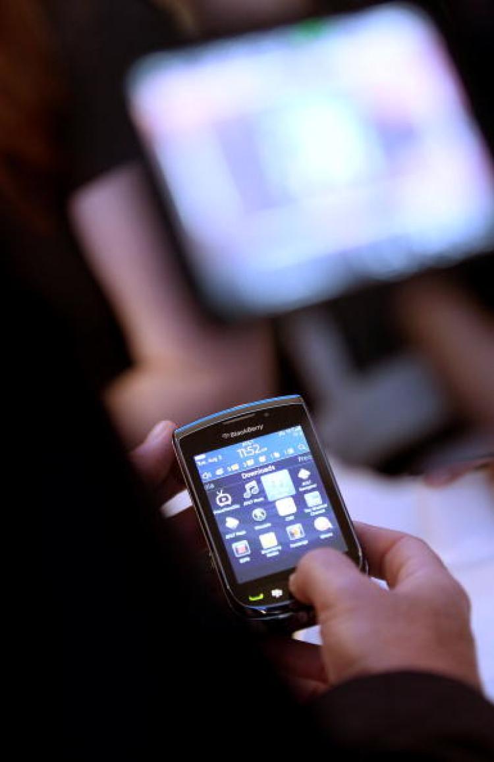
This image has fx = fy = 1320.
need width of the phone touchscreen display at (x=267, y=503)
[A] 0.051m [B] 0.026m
A

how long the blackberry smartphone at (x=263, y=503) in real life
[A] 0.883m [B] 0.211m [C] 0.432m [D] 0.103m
D

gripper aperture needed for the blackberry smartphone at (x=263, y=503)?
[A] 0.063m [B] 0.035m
A

